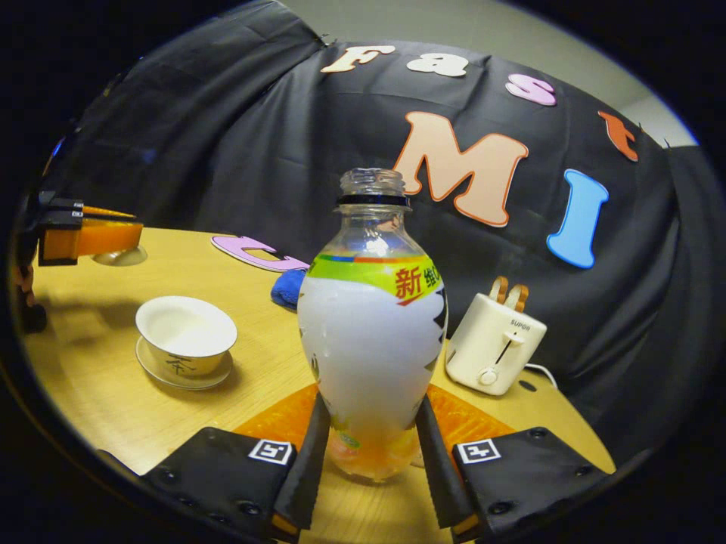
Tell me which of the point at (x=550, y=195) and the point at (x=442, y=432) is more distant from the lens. The point at (x=550, y=195).
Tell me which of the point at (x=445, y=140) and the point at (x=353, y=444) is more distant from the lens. The point at (x=445, y=140).
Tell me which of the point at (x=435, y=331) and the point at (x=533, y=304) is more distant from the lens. The point at (x=533, y=304).
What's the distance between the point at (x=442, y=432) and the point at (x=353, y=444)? 4.9 centimetres.
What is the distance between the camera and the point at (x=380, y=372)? 7.5 centimetres.
